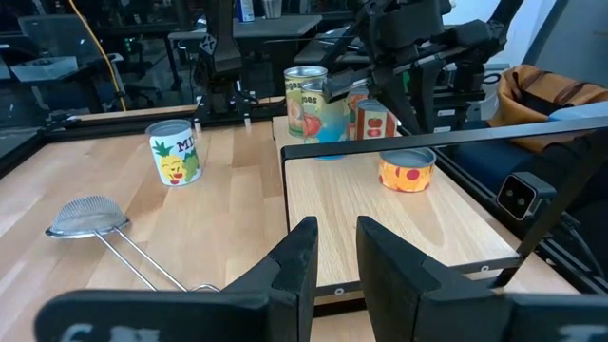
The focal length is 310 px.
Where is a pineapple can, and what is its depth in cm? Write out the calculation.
Position in the image: (169, 133)
Edges: (166, 121), (183, 184)
Size in pixels = sqrt((183 - 166)^2 + (184 - 121)^2) = 65 px
Real size ≈ 10.0 cm
Depth = focal length * real size / size in pixels = 310 * 10.0 / 65 = 47.7 cm
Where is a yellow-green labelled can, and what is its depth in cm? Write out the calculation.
Position in the image: (326, 115)
Edges: (304, 111), (349, 111)
Size in pixels = 349 - 304 = 45 px
Real size ≈ 5.9 cm
Depth = focal length * real size / size in pixels = 310 * 5.9 / 45 = 40.6 cm
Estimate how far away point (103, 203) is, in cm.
38.2
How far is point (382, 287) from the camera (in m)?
0.078
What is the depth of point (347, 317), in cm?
26.5
